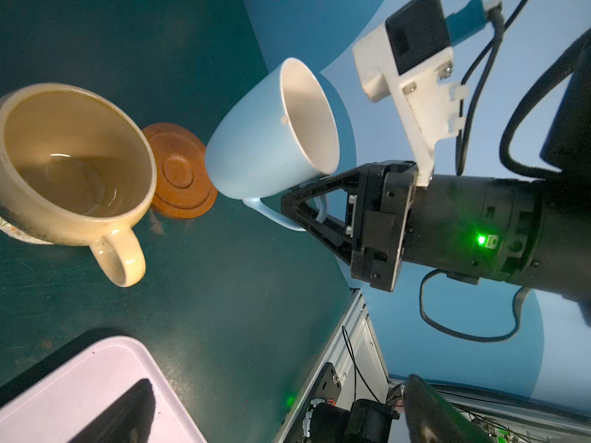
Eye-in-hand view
camera to the spot at pixel column 288, row 76 distance pls
Give it in cm. Answer: 19.7 cm
I'd like to know which is nearer the camera: the light blue cup at pixel column 267, row 142 or the mustard cup at pixel column 74, row 165. Answer: The light blue cup
Taking the bare brown wooden coaster at pixel column 178, row 176 as the closer one, how much farther is the spot at pixel column 294, row 297? Give it in cm. Answer: 13.5 cm
What is the direct line distance between the mustard cup at pixel column 74, row 165 and the light blue cup at pixel column 267, row 142? Give it in cm. Answer: 18.4 cm
